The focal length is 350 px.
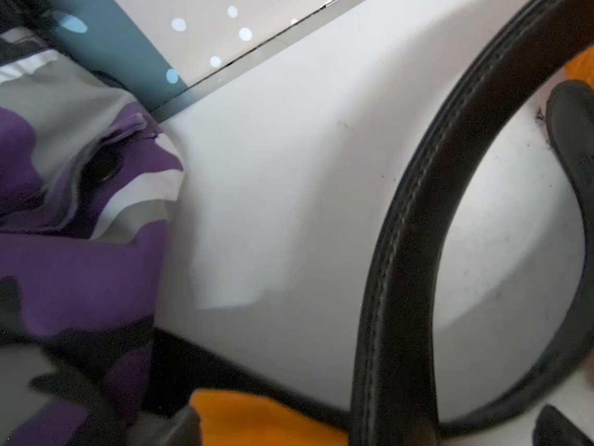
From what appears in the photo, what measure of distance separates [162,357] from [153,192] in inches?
2.98

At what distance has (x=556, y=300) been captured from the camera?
127mm

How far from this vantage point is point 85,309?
154 mm

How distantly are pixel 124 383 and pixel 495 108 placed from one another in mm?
168

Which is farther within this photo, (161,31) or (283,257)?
(161,31)

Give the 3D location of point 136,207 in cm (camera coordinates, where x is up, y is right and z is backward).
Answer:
(0.7, -7.4, -18.7)

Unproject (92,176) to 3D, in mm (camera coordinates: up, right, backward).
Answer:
(22, -99, -200)

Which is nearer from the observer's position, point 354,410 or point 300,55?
point 354,410

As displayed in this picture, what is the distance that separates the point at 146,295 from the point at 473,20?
0.722 ft

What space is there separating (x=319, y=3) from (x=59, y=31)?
0.165 metres

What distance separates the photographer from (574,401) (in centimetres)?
11.5

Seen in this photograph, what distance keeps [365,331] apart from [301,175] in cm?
11.8

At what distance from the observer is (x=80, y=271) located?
0.517 feet

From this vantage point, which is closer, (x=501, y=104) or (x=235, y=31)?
(x=501, y=104)

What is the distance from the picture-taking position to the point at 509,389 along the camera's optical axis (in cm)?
12.4

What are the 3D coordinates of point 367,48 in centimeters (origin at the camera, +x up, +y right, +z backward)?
(10.0, 4.4, -21.2)

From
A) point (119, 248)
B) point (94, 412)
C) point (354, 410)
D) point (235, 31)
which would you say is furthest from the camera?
point (235, 31)

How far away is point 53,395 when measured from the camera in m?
0.131

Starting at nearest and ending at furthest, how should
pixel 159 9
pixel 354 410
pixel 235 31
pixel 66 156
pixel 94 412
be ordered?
pixel 354 410
pixel 94 412
pixel 66 156
pixel 159 9
pixel 235 31

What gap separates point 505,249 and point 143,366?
0.163m

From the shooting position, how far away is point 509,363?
127mm

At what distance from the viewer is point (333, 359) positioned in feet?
0.512

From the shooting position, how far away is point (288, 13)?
0.265 meters
